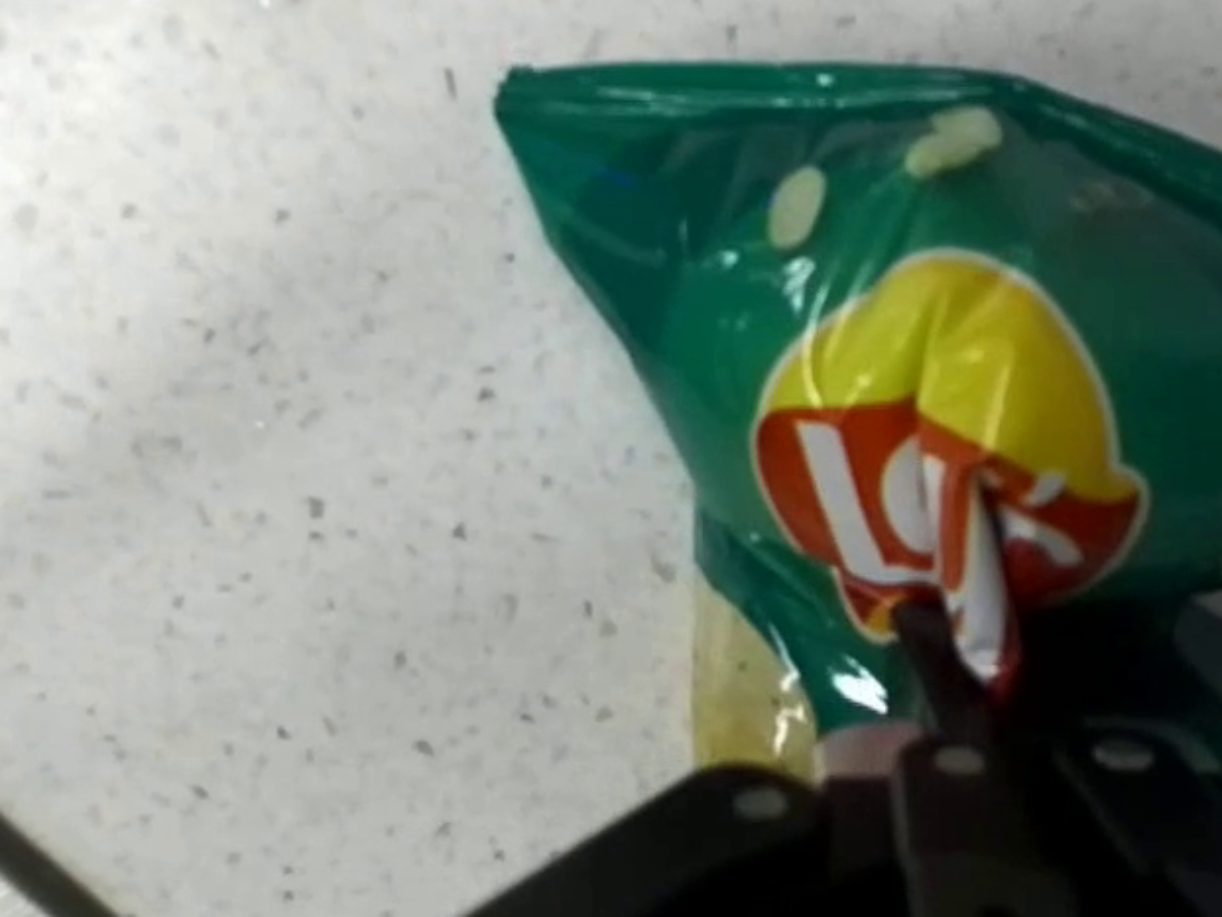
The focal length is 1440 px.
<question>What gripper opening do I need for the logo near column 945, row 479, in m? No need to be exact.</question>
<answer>~0.04 m.</answer>
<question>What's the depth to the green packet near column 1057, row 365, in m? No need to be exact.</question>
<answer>~0.14 m.</answer>
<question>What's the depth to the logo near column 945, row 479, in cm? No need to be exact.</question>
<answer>~14 cm.</answer>
